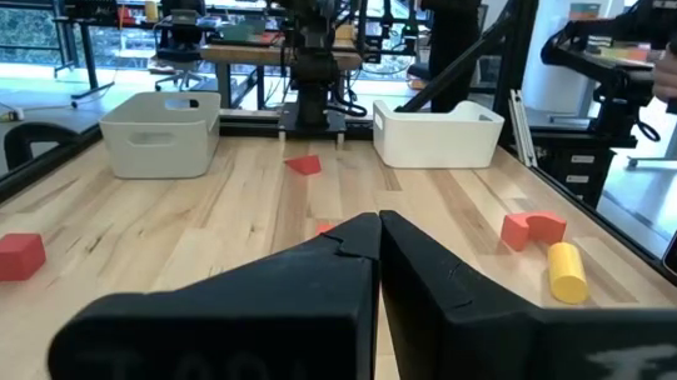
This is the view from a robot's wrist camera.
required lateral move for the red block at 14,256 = left
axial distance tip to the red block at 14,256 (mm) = 200
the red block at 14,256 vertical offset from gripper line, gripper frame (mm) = 143 down
